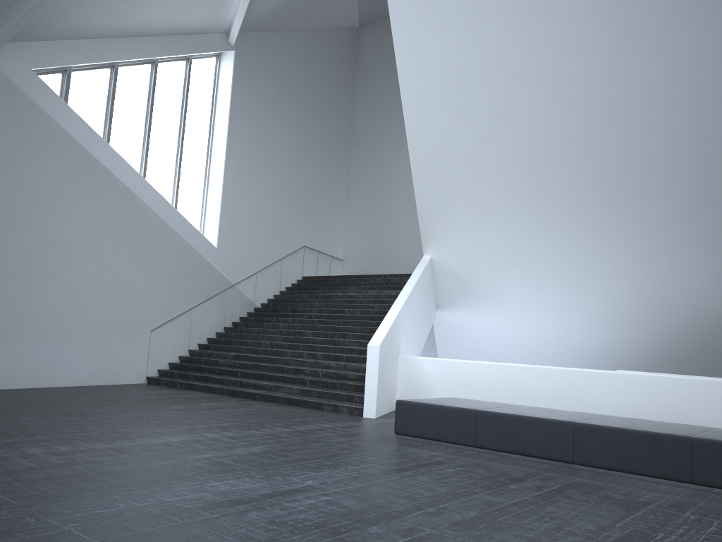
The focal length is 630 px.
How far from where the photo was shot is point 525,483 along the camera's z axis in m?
6.08

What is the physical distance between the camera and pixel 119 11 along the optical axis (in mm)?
13011

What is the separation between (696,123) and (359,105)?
58.6 feet

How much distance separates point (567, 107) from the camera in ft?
35.8

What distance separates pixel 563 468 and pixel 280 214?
1551 centimetres

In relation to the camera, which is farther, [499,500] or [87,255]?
[87,255]

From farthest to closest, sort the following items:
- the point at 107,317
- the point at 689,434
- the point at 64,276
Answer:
the point at 107,317
the point at 64,276
the point at 689,434

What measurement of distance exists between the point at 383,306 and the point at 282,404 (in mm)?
5318

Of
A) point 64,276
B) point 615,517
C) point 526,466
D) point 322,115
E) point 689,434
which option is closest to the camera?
point 615,517

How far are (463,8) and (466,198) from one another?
4.50 m

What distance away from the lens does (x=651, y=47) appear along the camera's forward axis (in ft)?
30.5

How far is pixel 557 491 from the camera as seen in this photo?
5.82m

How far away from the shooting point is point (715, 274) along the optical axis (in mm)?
11453

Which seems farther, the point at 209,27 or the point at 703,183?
the point at 209,27

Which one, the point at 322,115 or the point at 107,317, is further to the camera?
the point at 322,115

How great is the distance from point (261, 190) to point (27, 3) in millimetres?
9935

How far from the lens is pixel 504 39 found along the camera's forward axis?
423 inches

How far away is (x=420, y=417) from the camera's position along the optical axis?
782cm

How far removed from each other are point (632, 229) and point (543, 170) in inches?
79.6

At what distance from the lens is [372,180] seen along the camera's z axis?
2515 cm

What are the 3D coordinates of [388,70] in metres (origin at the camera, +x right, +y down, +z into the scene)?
(1.10, -8.13, 25.43)

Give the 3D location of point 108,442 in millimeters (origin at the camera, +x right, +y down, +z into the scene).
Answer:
(-2747, 1871, 6815)

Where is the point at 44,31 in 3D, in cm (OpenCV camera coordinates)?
(-606, -459, 1199)
